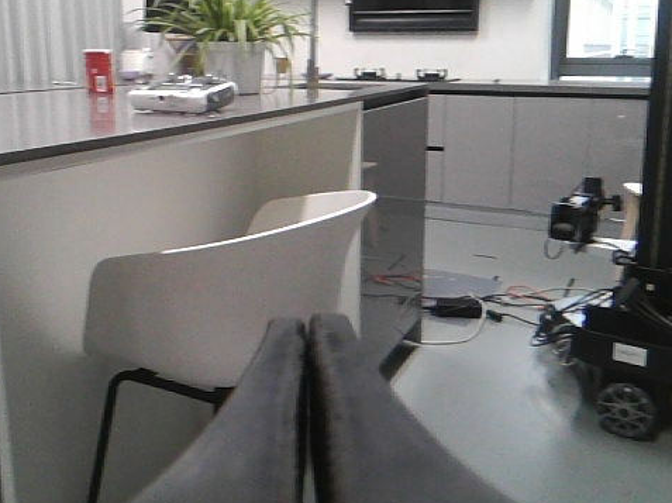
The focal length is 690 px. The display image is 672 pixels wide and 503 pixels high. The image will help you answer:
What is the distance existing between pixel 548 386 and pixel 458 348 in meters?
0.365

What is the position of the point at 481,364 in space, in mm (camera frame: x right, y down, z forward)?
(500, 386, 2503)

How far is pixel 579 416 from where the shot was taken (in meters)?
2.183

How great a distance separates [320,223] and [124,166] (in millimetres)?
453

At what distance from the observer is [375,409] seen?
3.47 inches

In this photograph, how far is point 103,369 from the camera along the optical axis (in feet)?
4.745

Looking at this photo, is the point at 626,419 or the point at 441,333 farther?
the point at 441,333

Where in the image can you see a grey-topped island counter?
(85, 120)

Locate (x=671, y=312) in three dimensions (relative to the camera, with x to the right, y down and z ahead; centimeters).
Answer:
(102.8, 18.1, 224.3)

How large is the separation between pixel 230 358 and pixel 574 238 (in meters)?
1.466

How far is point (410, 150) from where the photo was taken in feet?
7.459

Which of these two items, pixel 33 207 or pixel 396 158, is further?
pixel 396 158

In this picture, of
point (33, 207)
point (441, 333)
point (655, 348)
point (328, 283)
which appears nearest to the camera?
point (33, 207)

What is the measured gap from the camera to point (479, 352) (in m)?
2.582

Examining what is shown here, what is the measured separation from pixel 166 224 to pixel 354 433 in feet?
4.974

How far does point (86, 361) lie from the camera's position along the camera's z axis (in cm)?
139.4

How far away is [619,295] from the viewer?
2.180 m

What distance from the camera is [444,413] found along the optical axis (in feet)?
7.086
